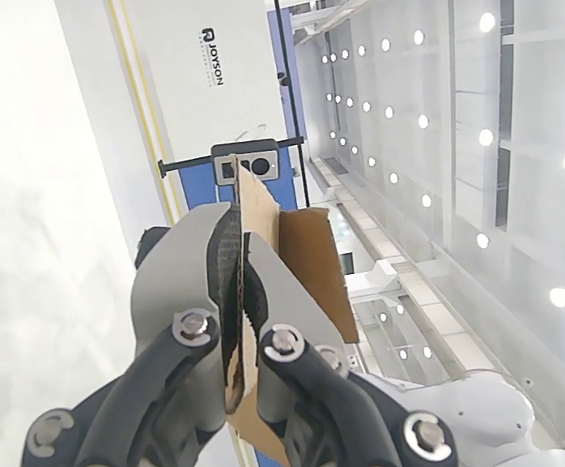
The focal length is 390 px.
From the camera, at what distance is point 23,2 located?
1.488ft

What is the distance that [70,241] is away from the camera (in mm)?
493

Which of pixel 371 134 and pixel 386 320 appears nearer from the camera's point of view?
pixel 386 320

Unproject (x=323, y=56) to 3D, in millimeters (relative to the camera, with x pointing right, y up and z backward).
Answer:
(787, 3415, -7595)

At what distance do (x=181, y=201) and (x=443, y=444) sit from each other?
136.61 inches

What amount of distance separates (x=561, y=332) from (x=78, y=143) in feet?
18.095

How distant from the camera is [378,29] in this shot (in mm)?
6925

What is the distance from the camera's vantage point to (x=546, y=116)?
174.01 inches

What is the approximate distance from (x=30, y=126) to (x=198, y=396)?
0.482 meters

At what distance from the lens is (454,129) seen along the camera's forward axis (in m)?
5.833

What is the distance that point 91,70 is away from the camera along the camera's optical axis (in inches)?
82.49

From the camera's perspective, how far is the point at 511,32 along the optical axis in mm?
4654

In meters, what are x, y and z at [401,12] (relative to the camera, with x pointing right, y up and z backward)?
(1.897, 3.506, -6.313)

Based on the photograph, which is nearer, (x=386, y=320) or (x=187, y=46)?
(x=187, y=46)

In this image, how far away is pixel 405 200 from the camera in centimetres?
720.6

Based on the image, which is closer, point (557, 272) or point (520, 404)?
point (520, 404)

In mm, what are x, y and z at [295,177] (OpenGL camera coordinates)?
(108, 467, -3271)

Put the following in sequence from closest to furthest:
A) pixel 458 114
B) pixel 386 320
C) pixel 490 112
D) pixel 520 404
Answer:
pixel 520 404 → pixel 490 112 → pixel 458 114 → pixel 386 320

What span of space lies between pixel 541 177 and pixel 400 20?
11.462 ft

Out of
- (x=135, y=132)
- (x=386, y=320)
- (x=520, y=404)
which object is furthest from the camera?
(x=386, y=320)

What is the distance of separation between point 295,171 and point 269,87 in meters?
0.694

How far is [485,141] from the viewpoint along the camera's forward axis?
210.04 inches

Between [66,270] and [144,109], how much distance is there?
2.738 m
